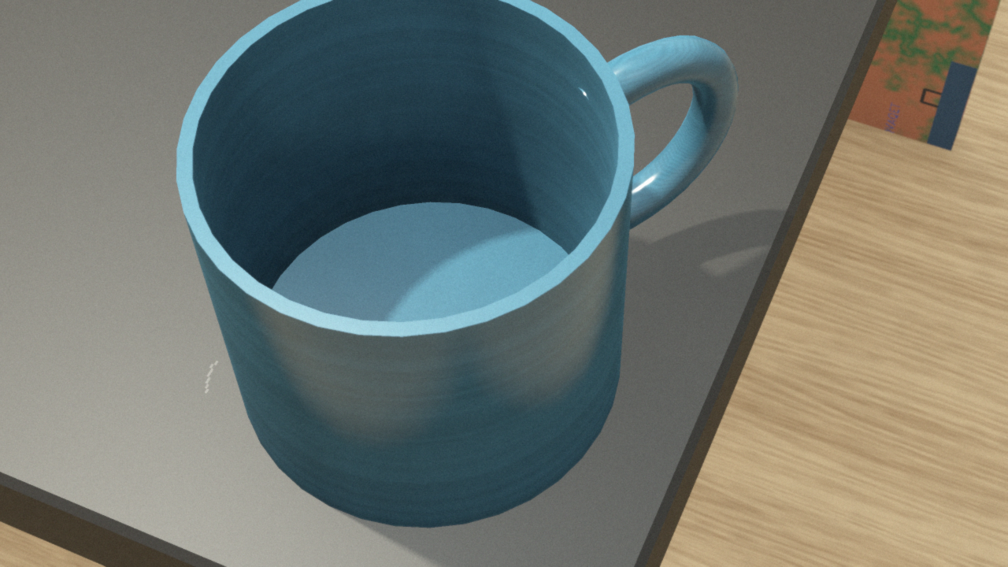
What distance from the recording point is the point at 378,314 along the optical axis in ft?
1.24

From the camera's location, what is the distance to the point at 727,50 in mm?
425

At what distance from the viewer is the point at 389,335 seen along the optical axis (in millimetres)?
287

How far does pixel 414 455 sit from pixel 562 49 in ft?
0.28

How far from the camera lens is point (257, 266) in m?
0.37

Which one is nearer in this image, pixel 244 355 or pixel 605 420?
pixel 244 355

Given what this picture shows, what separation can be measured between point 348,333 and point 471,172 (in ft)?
0.34

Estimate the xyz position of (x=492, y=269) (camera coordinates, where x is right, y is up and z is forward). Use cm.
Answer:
(-0.3, 0.3, 38.3)

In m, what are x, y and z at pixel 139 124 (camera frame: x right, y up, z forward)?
(-0.093, 0.040, 0.416)

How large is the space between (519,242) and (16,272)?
120 mm

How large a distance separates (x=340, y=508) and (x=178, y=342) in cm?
5.9

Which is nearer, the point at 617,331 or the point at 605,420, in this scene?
the point at 617,331

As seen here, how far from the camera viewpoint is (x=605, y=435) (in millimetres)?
363

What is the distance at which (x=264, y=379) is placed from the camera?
1.054 ft

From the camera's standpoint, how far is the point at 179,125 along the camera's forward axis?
1.363ft

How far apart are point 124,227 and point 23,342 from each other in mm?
38

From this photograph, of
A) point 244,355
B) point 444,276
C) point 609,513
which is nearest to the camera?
point 244,355

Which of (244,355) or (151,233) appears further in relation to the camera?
(151,233)

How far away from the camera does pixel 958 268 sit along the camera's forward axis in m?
1.27

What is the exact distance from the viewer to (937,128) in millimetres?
1317

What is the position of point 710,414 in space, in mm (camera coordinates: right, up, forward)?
(47, -30, 369)

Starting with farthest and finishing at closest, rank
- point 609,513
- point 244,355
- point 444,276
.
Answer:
point 444,276
point 609,513
point 244,355

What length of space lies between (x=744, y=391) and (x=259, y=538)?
2.919 ft
